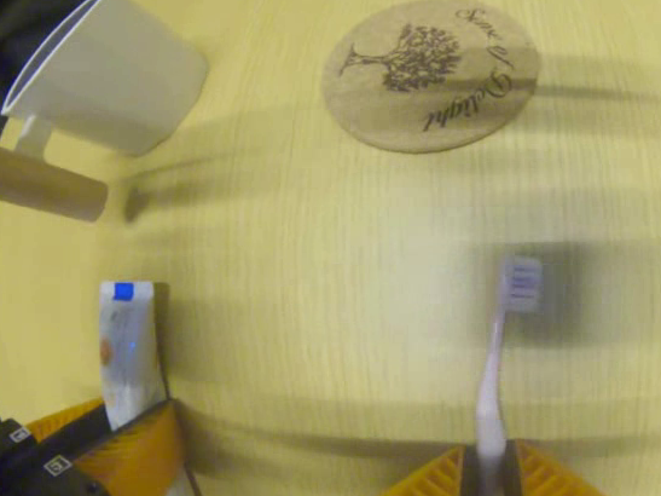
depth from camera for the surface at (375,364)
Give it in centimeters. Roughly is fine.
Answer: 16 cm
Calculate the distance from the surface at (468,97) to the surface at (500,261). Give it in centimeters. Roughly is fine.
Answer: 9 cm
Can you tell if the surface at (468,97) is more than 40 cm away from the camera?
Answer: nope
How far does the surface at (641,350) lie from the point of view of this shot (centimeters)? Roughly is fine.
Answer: 12 cm
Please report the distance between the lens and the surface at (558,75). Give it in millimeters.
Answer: 152 mm
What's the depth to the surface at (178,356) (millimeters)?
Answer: 198 mm
